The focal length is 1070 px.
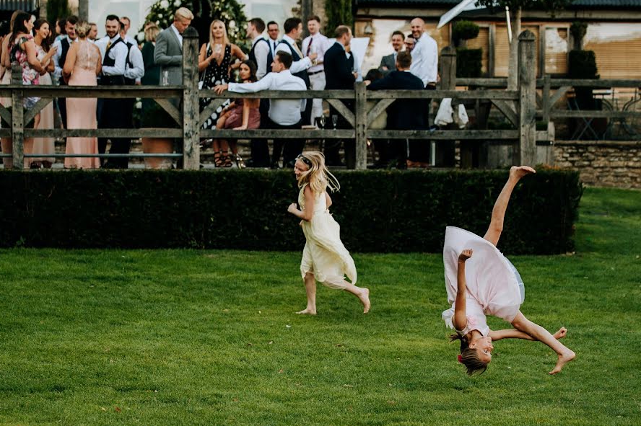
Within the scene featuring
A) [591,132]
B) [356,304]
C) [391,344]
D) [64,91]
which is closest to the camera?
[391,344]

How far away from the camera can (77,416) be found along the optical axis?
7.22 meters

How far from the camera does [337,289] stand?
11.2 metres

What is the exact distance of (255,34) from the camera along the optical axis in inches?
593

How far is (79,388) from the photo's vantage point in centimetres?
793

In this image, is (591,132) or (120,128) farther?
(591,132)

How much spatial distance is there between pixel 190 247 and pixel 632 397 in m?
6.96

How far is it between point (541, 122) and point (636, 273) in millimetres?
10949

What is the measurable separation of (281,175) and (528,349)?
4979mm

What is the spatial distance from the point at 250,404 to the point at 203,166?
7.97m

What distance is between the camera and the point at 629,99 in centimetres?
2740

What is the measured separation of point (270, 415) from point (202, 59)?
843 centimetres

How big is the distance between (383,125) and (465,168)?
1.36 metres

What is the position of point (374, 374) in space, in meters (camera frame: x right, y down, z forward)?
(0.44, 1.31, 8.66)

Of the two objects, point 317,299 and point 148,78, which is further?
point 148,78

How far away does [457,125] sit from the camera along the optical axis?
16.0 meters

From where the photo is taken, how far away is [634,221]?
18.0 metres

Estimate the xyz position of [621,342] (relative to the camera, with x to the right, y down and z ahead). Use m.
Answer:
(2.80, 1.21, 9.96)

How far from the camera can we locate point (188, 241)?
13732mm

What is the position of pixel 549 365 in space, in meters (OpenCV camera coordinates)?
(1.97, 1.31, 9.19)

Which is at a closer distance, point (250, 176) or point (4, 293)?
point (4, 293)

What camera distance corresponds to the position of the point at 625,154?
2376 centimetres

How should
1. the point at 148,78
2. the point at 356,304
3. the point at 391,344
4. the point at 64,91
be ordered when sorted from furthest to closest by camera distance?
1. the point at 148,78
2. the point at 64,91
3. the point at 356,304
4. the point at 391,344
